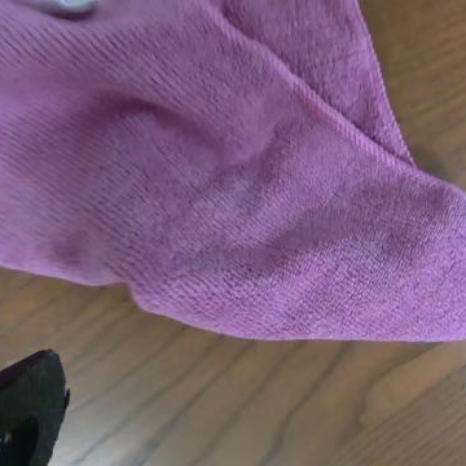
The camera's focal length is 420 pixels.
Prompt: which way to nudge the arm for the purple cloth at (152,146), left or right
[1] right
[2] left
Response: 2

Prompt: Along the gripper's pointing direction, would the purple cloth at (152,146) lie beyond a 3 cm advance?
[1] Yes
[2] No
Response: 1

